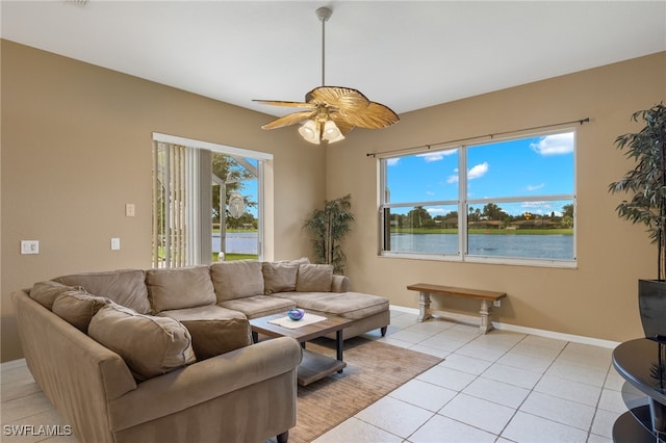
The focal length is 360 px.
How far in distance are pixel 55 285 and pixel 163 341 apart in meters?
1.58

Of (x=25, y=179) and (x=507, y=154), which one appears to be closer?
(x=25, y=179)

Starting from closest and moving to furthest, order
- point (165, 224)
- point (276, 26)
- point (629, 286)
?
point (276, 26) → point (629, 286) → point (165, 224)

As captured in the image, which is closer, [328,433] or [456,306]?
[328,433]

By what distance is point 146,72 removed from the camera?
151 inches

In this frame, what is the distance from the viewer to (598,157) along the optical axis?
3.76 m

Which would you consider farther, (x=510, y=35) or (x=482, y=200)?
(x=482, y=200)

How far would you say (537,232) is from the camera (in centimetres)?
429

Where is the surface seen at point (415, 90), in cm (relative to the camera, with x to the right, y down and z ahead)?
(102, -161, 442)

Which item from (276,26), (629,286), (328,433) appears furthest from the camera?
(629,286)

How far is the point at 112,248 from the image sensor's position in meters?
3.81

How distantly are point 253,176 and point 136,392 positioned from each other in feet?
13.9

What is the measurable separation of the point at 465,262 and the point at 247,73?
11.5 feet

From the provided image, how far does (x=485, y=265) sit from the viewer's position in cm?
453

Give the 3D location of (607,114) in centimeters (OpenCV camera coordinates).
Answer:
(283, -110, 371)

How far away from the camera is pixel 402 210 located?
5496mm

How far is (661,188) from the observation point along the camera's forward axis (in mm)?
2852

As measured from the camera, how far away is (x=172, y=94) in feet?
14.0

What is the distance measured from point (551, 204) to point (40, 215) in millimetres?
5339

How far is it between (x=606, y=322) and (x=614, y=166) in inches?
63.2

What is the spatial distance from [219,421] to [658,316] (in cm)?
349

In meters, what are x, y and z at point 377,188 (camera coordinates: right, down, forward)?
(0.69, -0.51, 5.59)

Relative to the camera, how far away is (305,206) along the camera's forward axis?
5891mm
